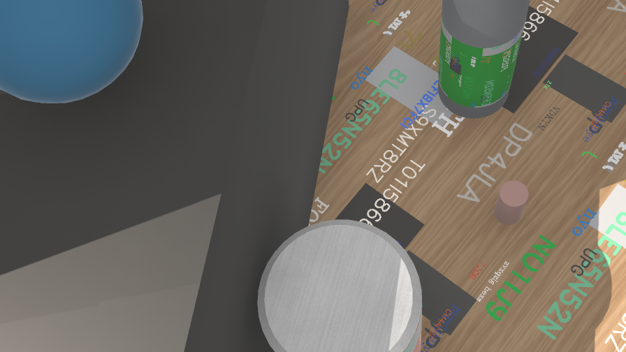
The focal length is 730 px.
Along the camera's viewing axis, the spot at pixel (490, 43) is 390 mm out.
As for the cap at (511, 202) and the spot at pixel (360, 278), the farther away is the cap at (511, 202).
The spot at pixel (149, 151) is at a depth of 286 mm.
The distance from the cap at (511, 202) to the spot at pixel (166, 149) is 212 mm.
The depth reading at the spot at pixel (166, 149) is 285 mm.
